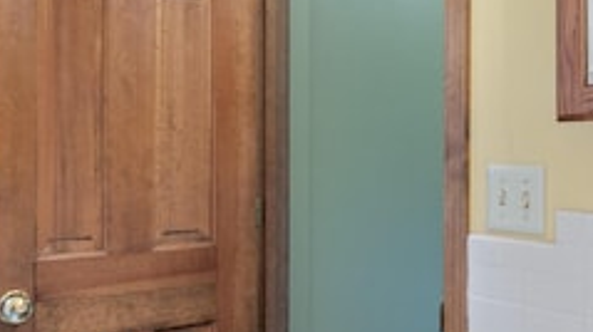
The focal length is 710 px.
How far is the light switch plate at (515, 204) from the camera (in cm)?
118.3
